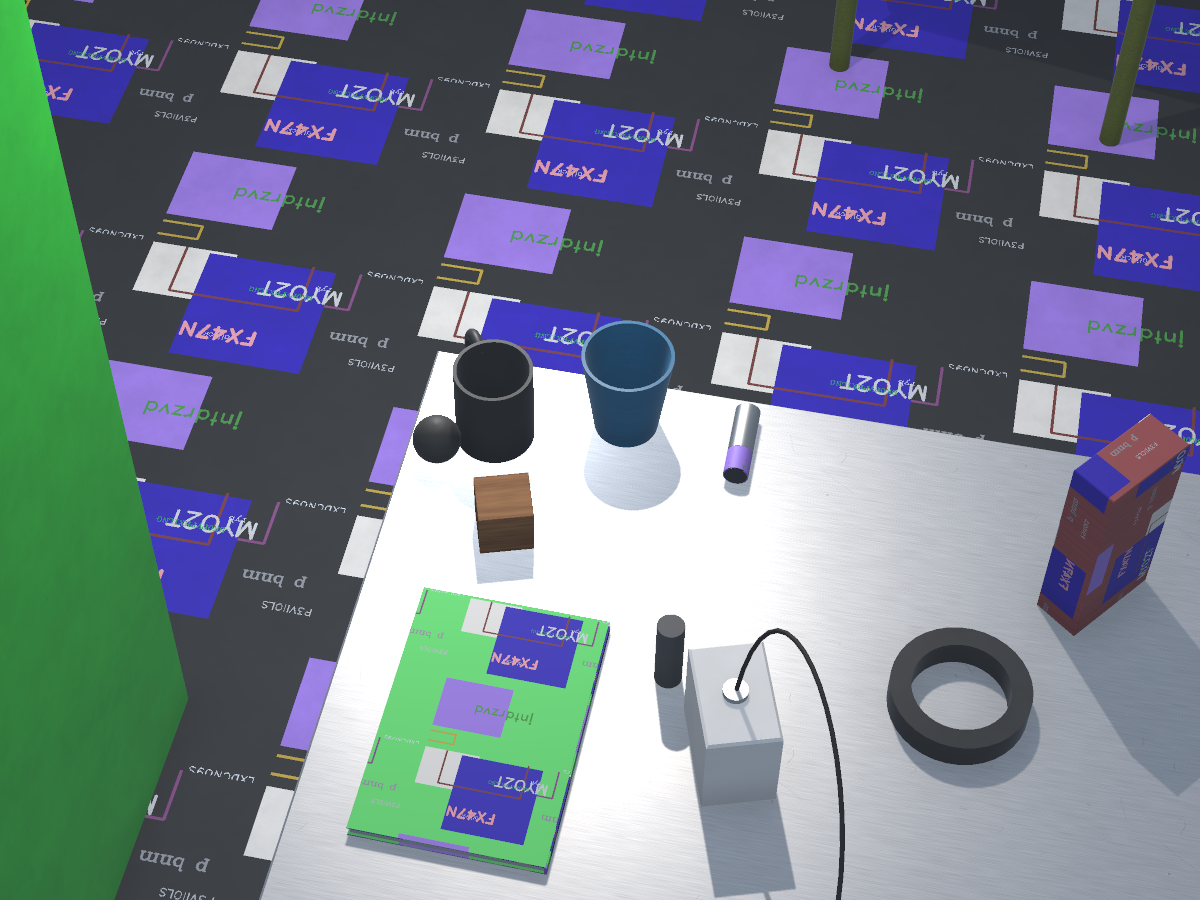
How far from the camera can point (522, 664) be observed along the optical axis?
1794mm

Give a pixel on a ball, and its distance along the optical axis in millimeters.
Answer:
[436,439], 1898 millimeters

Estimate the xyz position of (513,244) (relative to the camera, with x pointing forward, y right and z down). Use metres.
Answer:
(3.003, -0.111, -0.263)

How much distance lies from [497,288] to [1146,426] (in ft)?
4.408

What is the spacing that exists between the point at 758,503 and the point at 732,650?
0.219 metres

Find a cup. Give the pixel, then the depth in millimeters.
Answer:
[627,368], 1946 millimeters

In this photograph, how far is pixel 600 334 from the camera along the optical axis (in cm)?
190.9

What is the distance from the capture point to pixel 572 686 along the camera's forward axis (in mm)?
1782

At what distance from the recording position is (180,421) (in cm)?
281.6

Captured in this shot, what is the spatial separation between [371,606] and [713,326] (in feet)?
3.810

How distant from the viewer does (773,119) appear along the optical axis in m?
3.152

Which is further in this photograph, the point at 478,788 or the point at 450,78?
the point at 450,78

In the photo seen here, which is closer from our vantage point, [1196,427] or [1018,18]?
[1196,427]

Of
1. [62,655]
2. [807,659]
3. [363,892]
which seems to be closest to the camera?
[807,659]

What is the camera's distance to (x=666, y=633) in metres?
1.742

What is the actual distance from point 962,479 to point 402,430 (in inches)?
40.83

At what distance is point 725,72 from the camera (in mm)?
3208

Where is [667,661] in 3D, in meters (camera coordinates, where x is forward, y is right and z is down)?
(1.765, 0.051, 0.159)

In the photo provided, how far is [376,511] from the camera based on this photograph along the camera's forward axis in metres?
2.736
